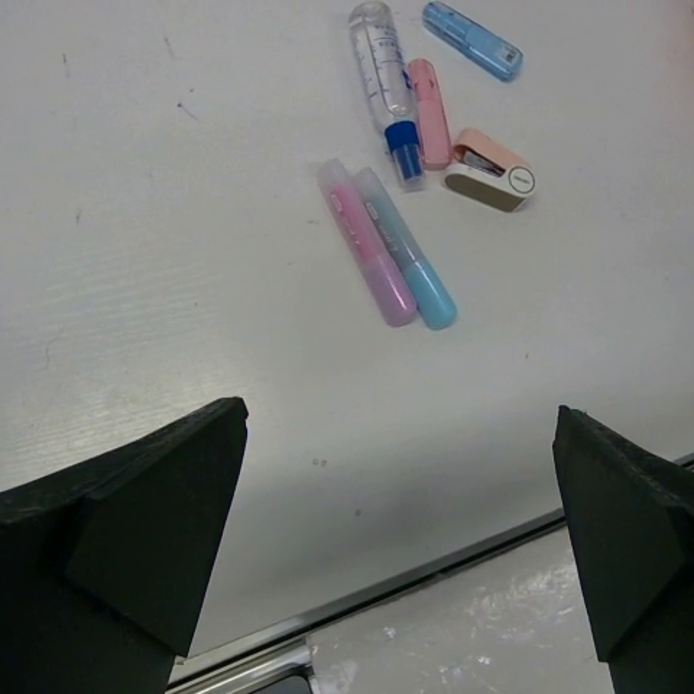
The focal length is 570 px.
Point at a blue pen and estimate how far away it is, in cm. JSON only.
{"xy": [434, 302], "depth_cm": 37.9}
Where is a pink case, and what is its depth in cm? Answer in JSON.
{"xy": [430, 109], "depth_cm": 40.9}
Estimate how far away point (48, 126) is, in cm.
34.7
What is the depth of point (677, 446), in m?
0.43
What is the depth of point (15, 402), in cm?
31.7
